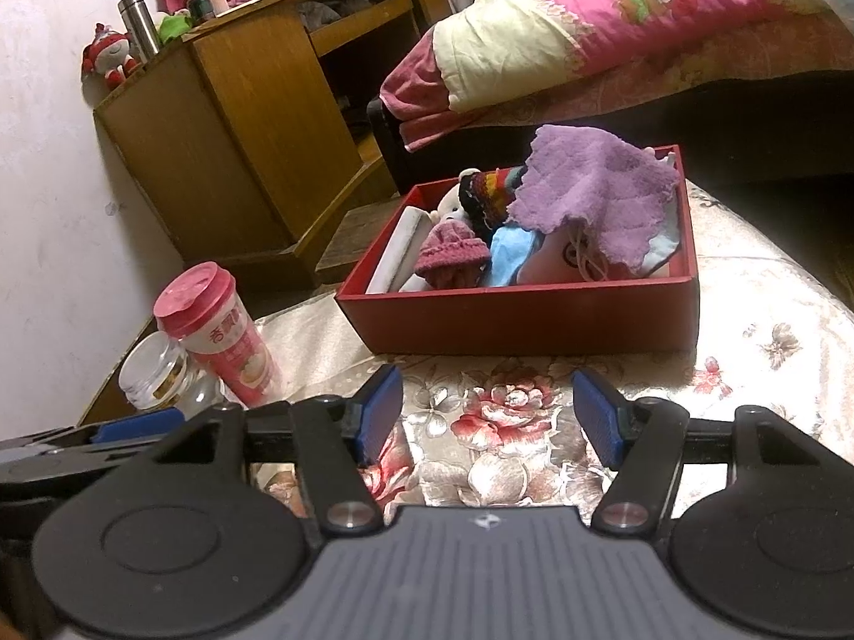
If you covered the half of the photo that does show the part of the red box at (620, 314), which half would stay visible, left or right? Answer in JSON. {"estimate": "left"}
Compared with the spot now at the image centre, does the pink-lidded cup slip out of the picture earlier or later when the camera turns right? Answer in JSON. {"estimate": "earlier"}
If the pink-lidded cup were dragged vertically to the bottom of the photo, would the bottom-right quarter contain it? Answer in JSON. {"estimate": "no"}
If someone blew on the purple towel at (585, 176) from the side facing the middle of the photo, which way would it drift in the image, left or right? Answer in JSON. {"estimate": "right"}
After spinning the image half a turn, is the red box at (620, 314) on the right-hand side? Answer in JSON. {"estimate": "no"}
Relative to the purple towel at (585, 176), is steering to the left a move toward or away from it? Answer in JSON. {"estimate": "away from"}
